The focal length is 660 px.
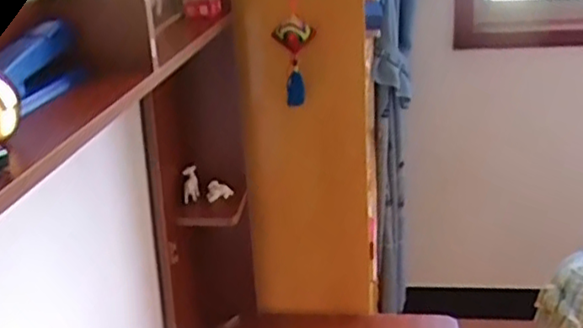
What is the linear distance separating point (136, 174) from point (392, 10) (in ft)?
3.344

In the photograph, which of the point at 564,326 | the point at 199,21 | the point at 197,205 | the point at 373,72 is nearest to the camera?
the point at 199,21

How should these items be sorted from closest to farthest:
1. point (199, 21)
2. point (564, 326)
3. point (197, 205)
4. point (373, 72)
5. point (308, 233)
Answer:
point (199, 21) < point (197, 205) < point (308, 233) < point (564, 326) < point (373, 72)

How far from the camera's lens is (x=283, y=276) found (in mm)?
1189

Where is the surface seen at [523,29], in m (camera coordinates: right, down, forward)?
(0.601, -0.347, 1.709)

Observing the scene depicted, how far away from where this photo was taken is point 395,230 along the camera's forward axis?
1.997 metres

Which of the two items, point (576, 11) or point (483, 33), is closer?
point (576, 11)

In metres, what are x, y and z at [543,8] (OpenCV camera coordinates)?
(0.606, -0.374, 1.584)

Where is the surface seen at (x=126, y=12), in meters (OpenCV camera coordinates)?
(-0.146, -0.135, 0.582)

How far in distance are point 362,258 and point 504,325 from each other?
1.139 metres

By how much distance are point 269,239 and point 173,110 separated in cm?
31.9

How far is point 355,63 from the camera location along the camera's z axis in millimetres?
936

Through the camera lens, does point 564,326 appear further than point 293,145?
Yes

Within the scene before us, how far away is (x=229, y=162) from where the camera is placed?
98.7cm

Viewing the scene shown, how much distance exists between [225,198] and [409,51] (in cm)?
93.3

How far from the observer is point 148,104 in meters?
0.852

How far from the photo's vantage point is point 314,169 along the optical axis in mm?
1040

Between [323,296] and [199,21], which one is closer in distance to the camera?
[199,21]

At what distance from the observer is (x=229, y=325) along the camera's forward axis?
1.059 meters

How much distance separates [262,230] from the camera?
1.174 m

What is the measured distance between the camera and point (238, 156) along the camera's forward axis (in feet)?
3.207

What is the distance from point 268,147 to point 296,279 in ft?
0.865

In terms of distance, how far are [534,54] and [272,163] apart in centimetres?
96.0
